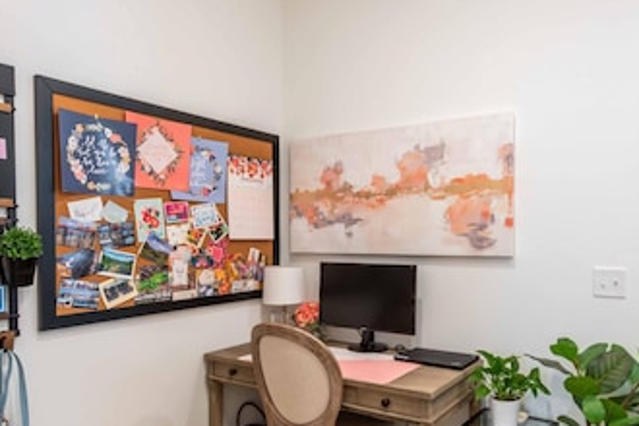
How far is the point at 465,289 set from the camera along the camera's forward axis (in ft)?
7.14

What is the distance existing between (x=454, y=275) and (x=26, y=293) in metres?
1.66

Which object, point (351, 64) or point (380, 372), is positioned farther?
point (351, 64)

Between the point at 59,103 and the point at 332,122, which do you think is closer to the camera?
the point at 59,103

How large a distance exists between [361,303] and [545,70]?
1.31 m

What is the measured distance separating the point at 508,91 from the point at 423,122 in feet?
1.35

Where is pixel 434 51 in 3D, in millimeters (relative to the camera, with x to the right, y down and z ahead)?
(556, -752, 2321)

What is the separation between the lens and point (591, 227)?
185 centimetres

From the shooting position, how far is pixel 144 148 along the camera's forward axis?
7.17 feet

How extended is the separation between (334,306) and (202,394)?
0.74 m

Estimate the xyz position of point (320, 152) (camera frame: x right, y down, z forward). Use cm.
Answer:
(3, -31, 266)

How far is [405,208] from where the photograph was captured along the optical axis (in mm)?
2336

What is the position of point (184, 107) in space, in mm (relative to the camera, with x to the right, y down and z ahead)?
(-582, -469, 2396)

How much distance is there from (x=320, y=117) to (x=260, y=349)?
51.2 inches

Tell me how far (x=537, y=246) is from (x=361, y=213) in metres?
0.88

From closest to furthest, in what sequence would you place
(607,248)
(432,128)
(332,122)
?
(607,248) < (432,128) < (332,122)

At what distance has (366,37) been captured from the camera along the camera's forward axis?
2.56 m

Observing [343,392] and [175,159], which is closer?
[343,392]

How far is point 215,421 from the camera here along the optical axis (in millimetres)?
2360

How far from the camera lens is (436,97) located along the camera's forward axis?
2.31 metres

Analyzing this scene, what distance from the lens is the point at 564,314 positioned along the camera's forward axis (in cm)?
190

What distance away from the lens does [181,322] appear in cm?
232

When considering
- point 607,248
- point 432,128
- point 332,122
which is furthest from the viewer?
point 332,122
